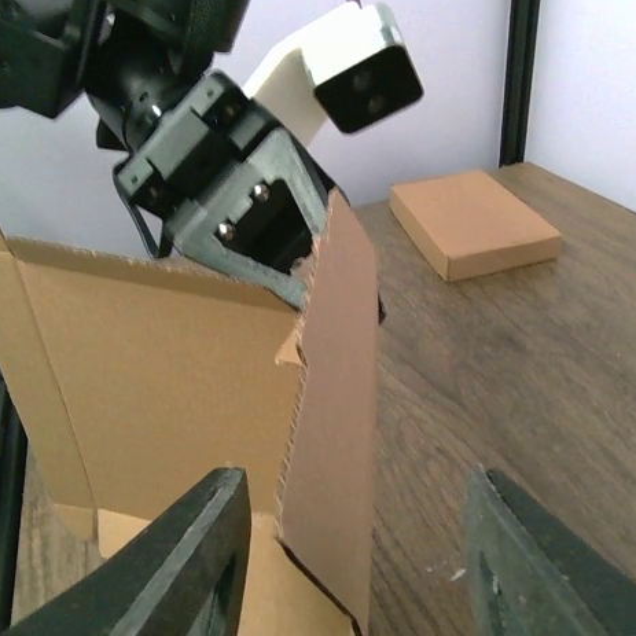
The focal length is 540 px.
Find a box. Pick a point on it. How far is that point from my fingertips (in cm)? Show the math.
Where the fingertips would meet: pixel (356, 499), depth ≈ 9.5 cm
Box: pixel (470, 227), depth ≈ 60.9 cm
Ahead = object depth - fingertip depth = 60.9 - 9.5 = 51.4 cm
Right of the fingertips ≈ 13.8 cm
Down from the fingertips ≈ -12.4 cm
Straight-line distance = sqrt(ahead^2 + right^2 + down^2) = sqrt(51.4^2 + 13.8^2 + (-12.4)^2) = 54.6 cm
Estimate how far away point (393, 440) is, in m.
0.41
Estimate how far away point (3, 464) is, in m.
0.43
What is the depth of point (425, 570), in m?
0.33
